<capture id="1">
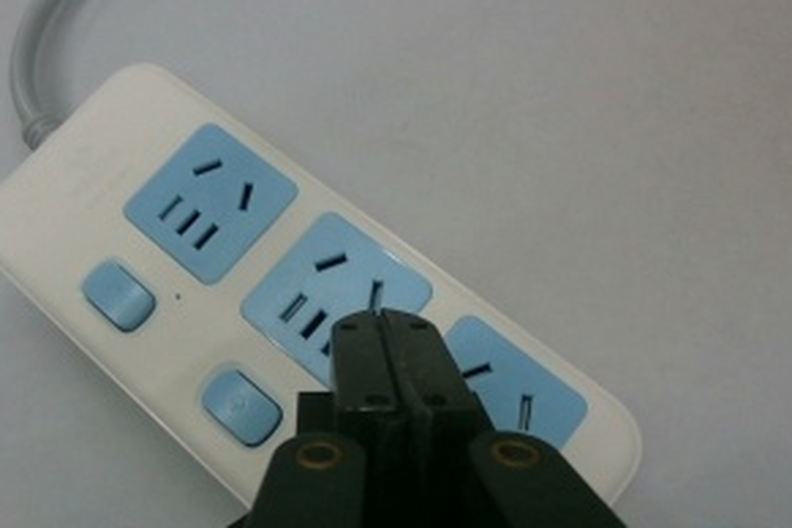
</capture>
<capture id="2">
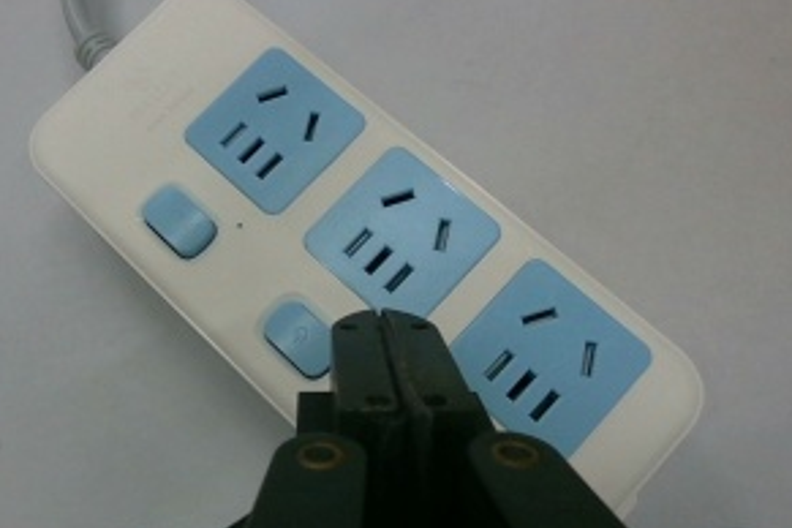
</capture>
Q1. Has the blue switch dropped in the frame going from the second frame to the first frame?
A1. yes

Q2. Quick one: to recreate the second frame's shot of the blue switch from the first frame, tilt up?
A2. no

